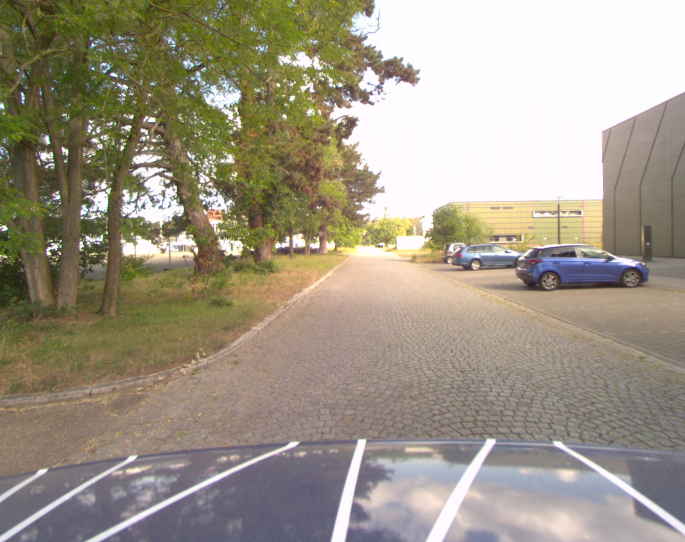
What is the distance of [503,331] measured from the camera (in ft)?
23.6

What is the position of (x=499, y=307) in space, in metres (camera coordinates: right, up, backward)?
(4.18, -0.94, -9.93)

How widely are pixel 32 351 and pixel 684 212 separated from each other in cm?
2988

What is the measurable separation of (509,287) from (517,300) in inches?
120

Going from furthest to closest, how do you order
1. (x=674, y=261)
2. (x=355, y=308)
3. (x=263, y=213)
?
(x=674, y=261), (x=263, y=213), (x=355, y=308)

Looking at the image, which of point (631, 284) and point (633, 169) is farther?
point (633, 169)

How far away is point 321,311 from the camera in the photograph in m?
10.0

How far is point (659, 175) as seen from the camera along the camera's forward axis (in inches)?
918

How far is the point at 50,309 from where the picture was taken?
23.3 feet

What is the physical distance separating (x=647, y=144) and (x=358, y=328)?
27.7 m

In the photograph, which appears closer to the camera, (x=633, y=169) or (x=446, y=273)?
(x=446, y=273)

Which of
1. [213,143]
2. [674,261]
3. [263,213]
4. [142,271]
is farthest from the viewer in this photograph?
[674,261]

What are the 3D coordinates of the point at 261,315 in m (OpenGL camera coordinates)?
(-1.74, -0.95, -8.56)

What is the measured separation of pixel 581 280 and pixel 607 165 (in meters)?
22.9

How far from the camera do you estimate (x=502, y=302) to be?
35.7 ft

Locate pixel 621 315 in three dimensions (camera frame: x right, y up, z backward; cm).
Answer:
(643, -100, -846)

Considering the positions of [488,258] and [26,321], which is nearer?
[26,321]

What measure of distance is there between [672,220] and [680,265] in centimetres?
673

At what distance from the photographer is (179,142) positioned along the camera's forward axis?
388 cm

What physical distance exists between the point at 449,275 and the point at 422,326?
12.7 meters

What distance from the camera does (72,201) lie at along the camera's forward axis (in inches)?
272

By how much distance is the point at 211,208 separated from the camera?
71.2ft

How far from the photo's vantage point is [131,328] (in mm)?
7320
